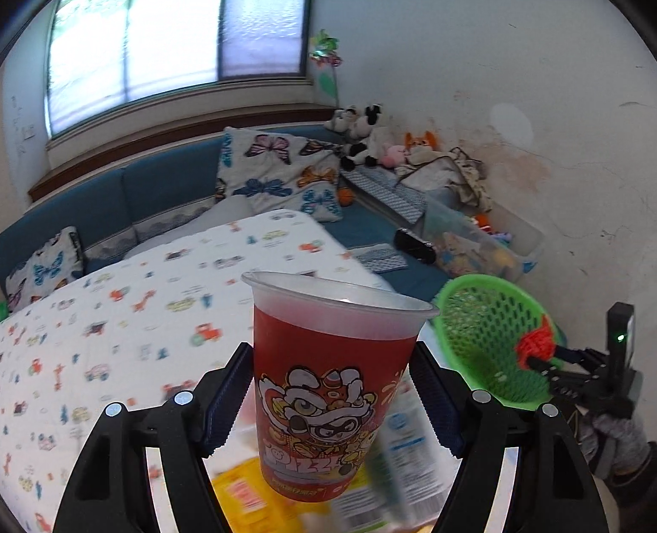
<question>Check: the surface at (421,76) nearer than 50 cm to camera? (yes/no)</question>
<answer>no</answer>
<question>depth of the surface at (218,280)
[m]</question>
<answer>Approximately 0.401 m.</answer>
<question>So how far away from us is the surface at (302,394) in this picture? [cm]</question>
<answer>8.2 cm, roughly.</answer>
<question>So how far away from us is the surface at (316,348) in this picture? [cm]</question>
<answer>Depth: 8.0 cm.</answer>
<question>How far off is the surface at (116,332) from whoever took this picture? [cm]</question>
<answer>About 29.6 cm.</answer>
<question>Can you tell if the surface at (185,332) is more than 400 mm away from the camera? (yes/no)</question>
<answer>no</answer>
